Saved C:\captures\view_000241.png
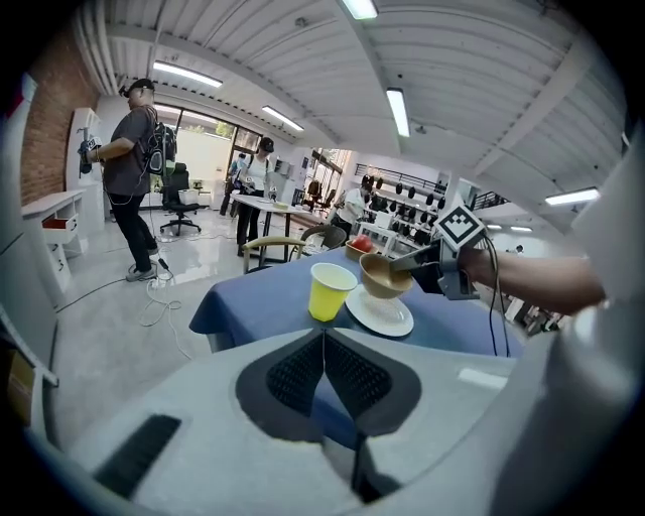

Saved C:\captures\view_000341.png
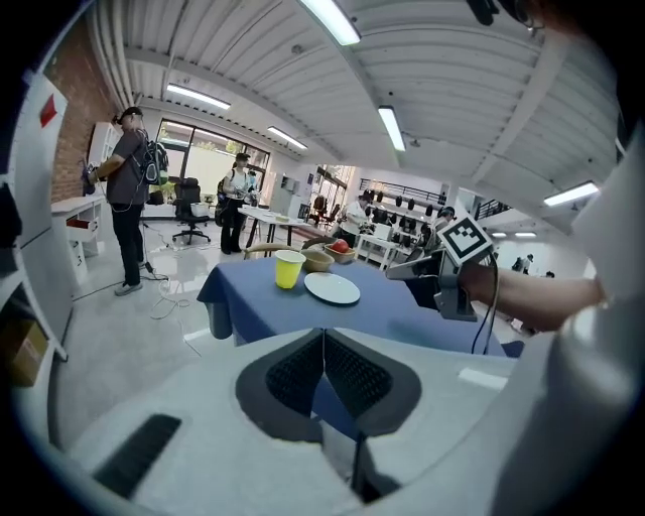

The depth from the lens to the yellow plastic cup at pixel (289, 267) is 13.1 in.
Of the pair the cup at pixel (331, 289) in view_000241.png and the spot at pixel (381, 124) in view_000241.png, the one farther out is the spot at pixel (381, 124) in view_000241.png.
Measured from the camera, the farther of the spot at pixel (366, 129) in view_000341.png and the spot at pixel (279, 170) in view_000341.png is the spot at pixel (279, 170) in view_000341.png.
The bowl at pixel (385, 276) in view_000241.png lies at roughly 12.5 in from the camera.
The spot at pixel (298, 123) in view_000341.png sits 111.0 in from the camera.
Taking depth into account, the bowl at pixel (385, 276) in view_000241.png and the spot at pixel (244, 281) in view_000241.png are 11.4 in apart.
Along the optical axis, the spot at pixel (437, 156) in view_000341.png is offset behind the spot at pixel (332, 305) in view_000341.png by 87.1 in.
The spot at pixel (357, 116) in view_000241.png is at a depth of 96.7 in.
